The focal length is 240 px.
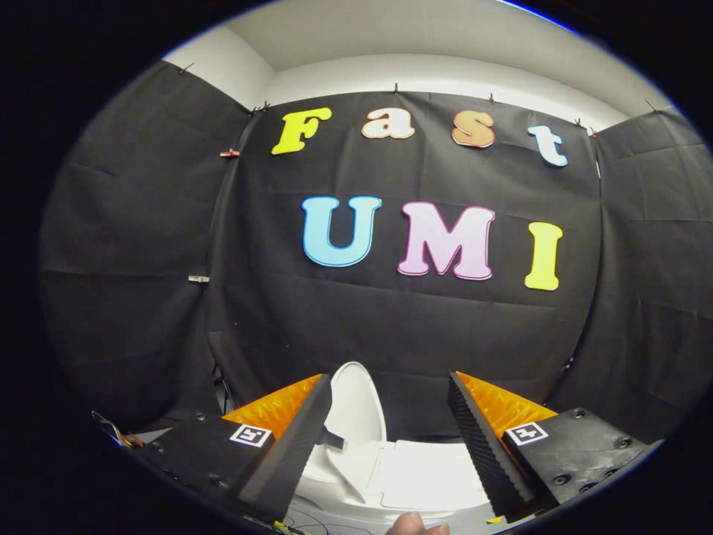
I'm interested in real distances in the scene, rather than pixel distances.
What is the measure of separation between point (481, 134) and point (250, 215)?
1232 millimetres

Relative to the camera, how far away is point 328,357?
3.428 ft

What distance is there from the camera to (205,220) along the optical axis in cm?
101.7

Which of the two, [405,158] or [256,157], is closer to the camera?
[405,158]

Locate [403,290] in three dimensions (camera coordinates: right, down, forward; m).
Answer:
(0.189, 0.105, 0.948)

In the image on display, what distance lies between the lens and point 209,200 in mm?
1024

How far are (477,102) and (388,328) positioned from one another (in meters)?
1.418

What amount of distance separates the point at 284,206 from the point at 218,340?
84.8cm

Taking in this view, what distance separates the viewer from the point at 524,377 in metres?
0.790

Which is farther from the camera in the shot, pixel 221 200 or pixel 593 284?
pixel 221 200

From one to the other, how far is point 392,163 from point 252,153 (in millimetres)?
832

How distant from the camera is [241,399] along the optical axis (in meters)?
1.036

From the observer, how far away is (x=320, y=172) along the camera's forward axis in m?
1.046

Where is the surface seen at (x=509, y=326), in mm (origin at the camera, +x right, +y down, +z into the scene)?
(633, 288, 824)

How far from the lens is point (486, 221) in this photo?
33.76 inches

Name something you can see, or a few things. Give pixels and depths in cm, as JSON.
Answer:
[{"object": "booth wall", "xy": [402, 319], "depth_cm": 95.2}]

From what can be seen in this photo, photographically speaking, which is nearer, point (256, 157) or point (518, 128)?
point (518, 128)

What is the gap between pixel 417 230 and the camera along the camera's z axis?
3.067ft
